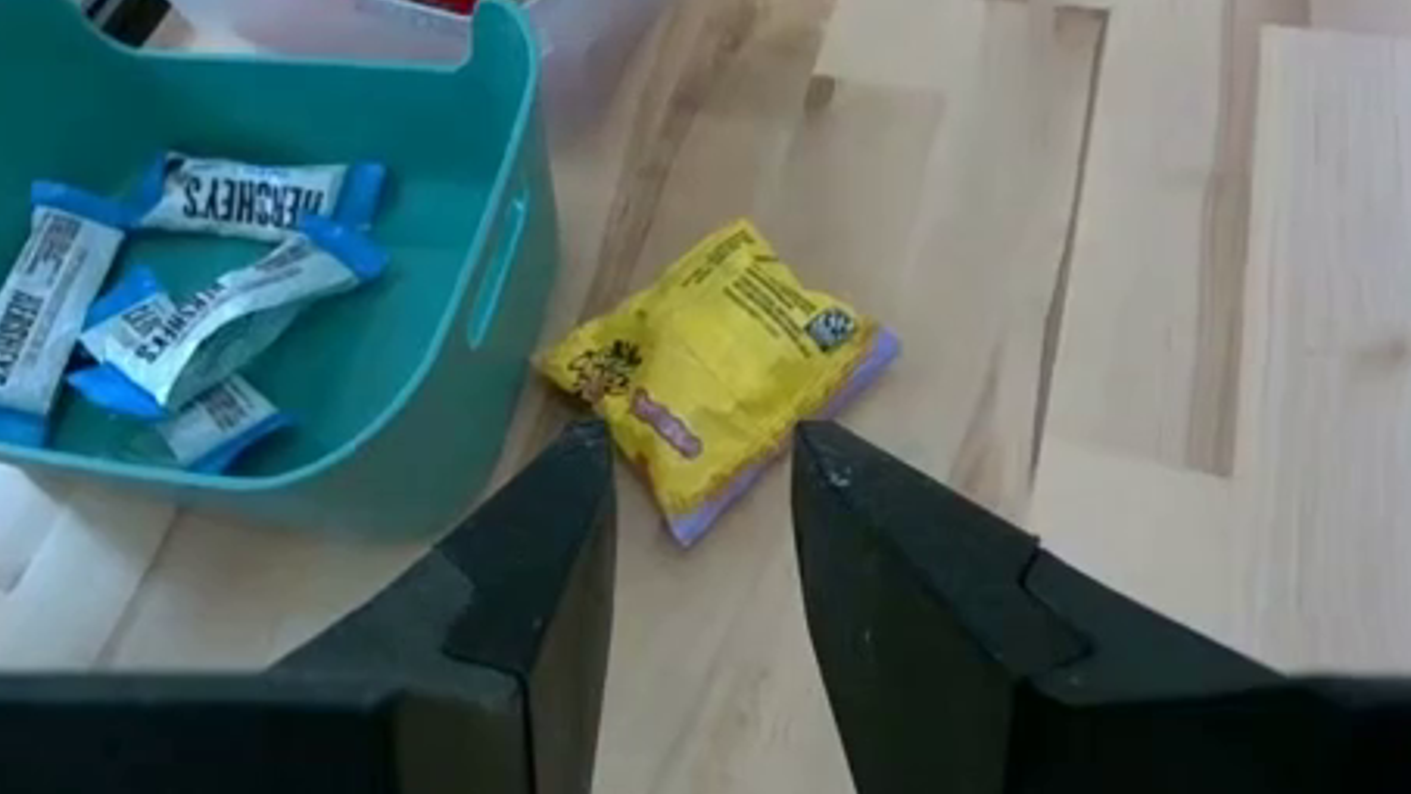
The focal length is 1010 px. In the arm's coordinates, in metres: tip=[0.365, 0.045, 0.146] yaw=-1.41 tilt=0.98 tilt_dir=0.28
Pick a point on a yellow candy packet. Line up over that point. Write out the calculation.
Yellow candy packet: pixel (733, 353)
Going straight down, the gripper lands at: (774, 748)
Error right in the picture ~ -0.001 m
Error up in the picture ~ 0.091 m
Picture right, in the arm's axes = (cos(yaw), sin(yaw)) = (cos(-1.41), sin(-1.41)) = (0.160, -0.987)
Picture up, in the arm's axes = (-sin(yaw), cos(yaw)) = (0.987, 0.160)
Move = error right * picture right + error up * picture up = -0.001 * (0.160, -0.987) + 0.091 * (0.987, 0.160) = (0.090, 0.016) m
Goal = tip + move = (0.365, 0.045) + (0.090, 0.016) = (0.455, 0.061) m
Distance to move = sqrt(0.090**2 + 0.016**2) = 0.091 m
Lined up before moving (within 0.02 m)? 0.091 >= 0.02, so no
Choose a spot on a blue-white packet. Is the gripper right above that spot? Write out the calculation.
Blue-white packet: pixel (207, 197)
Going straight down, the gripper lands at: (774, 748)
Error right in the picture ~ -0.170 m
Error up in the picture ~ 0.170 m
Picture right, in the arm's axes = (cos(yaw), sin(yaw)) = (cos(-1.41), sin(-1.41)) = (0.160, -0.987)
Picture up, in the arm's axes = (-sin(yaw), cos(yaw)) = (0.987, 0.160)
Move = error right * picture right + error up * picture up = -0.170 * (0.160, -0.987) + 0.170 * (0.987, 0.160) = (0.141, 0.195) m
Goal = tip + move = (0.365, 0.045) + (0.141, 0.195) = (0.506, 0.240) m
Distance to move = sqrt(0.141**2 + 0.195**2) = 0.241 m
Lined up (within 0.02 m)? 0.241 >= 0.02, so no
